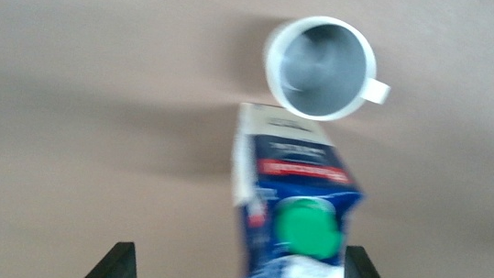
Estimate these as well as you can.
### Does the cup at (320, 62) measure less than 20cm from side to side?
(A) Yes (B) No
A

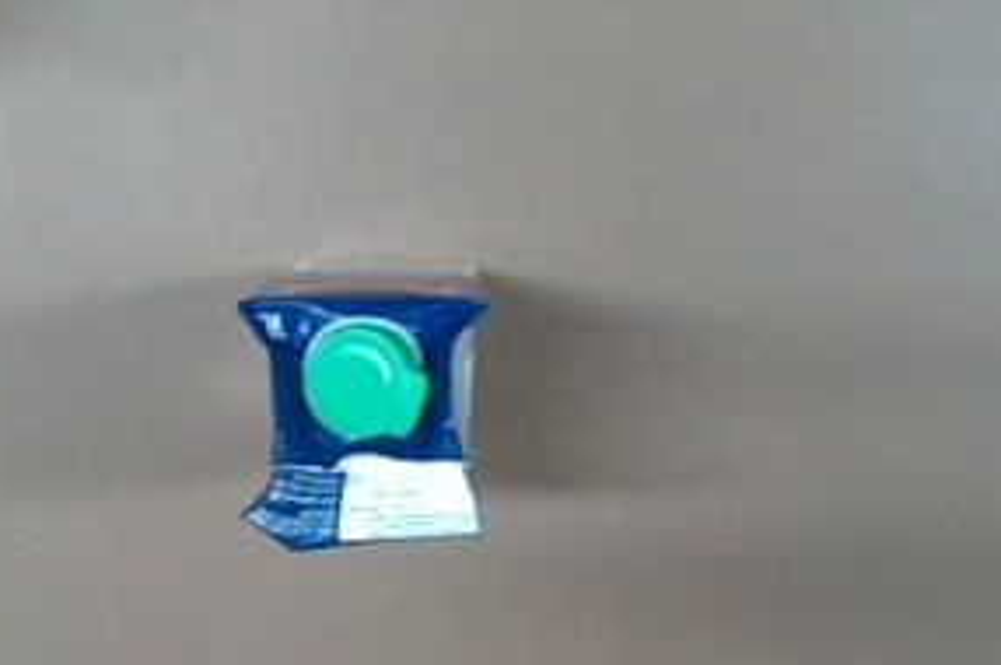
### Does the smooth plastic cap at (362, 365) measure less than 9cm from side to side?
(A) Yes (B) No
A

